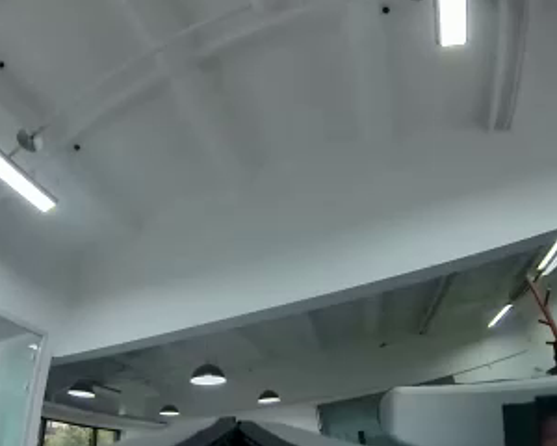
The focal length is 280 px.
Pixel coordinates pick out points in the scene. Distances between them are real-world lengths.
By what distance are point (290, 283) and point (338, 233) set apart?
2.011 feet

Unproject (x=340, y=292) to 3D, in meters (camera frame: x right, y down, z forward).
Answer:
(0.485, 0.519, 2.098)

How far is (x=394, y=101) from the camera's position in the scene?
111.14 inches

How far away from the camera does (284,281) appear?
2.25 meters

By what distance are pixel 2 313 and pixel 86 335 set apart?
37.83 inches

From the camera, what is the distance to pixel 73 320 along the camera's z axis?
2.67 m

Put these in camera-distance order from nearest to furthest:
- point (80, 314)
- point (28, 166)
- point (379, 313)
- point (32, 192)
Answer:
point (32, 192) < point (28, 166) < point (80, 314) < point (379, 313)

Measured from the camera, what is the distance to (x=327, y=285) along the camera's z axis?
2132 millimetres

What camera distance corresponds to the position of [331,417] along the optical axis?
244.34 inches

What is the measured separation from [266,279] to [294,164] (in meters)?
1.45

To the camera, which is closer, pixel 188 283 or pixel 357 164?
pixel 188 283

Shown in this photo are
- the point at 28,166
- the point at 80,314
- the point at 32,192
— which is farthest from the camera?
the point at 80,314

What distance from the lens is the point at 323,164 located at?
120.14 inches

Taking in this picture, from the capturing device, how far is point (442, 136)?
114.29 inches

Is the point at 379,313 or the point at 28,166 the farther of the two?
the point at 379,313

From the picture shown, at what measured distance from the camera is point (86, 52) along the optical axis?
76.85 inches

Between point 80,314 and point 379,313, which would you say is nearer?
point 80,314

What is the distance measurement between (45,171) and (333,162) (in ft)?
10.02

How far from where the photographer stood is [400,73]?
2619 mm

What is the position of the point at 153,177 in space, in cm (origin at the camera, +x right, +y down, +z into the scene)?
(-136.4, -54.6, 294.9)

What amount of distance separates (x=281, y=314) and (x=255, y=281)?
0.36 m

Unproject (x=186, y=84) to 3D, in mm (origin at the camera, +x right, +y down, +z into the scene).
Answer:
(-777, -1269, 2389)

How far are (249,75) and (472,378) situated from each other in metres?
8.06
